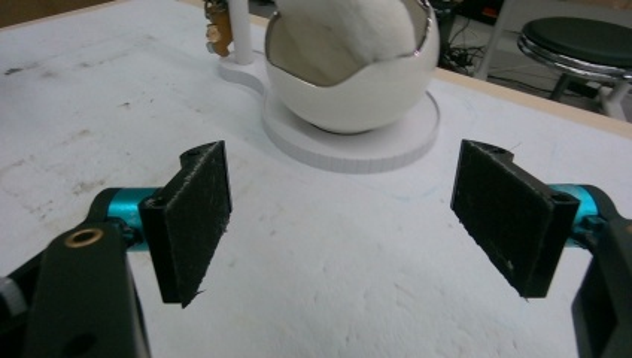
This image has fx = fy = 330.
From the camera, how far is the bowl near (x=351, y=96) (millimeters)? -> Approx. 218 mm.
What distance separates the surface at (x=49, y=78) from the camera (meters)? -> Approx. 0.358 m.
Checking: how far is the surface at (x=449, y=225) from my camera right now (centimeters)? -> Approx. 22.2 cm.
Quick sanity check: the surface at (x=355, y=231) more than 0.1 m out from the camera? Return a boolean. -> True
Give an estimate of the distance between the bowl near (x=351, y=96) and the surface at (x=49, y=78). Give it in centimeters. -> Approx. 35.4 cm.
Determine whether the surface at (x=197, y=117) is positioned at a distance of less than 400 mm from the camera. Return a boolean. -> True
